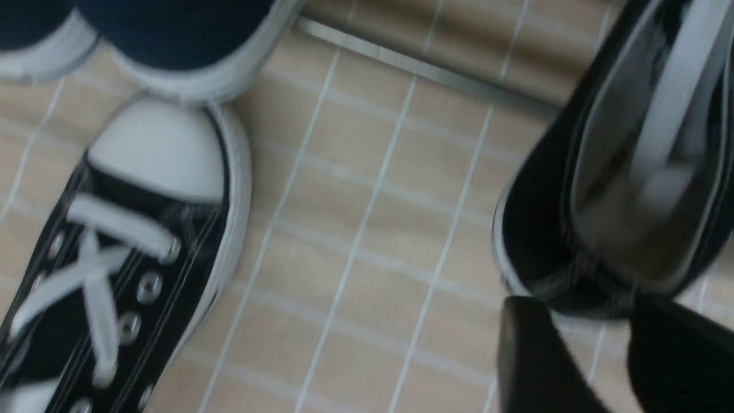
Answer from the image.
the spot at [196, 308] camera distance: 248 mm
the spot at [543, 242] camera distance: 152 mm
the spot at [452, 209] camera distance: 295 mm
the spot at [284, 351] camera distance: 285 mm
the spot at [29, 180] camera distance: 308 mm
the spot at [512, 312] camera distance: 109 mm
